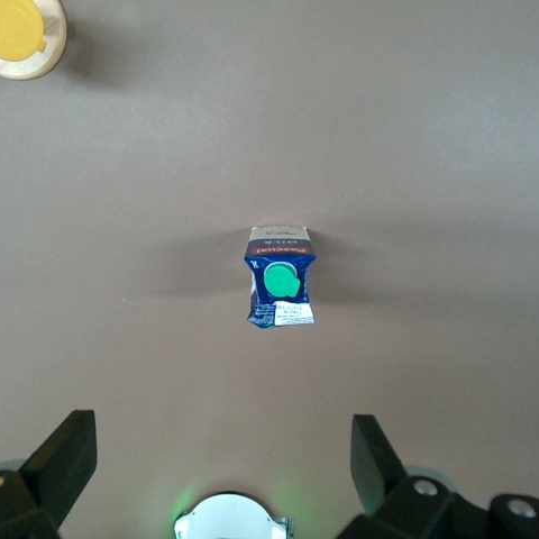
Across, is the green cap located at x=282, y=280 bigger than 50mm?
no
